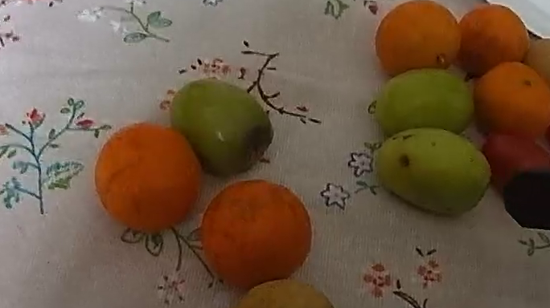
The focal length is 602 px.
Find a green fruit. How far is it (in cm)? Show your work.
Position in the image: (221, 125)
Opposite edges: (191, 80), (254, 163)
Size in the image = sqrt((254 - 191)^2 + (163 - 80)^2) = 104 px
Physical size ≈ 3.4 cm
Depth = focal length * physical size / size in the image = 602 * 3.4 / 104 = 19.7 cm
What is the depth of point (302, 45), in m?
0.236
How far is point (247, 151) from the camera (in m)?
0.189
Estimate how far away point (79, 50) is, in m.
0.222
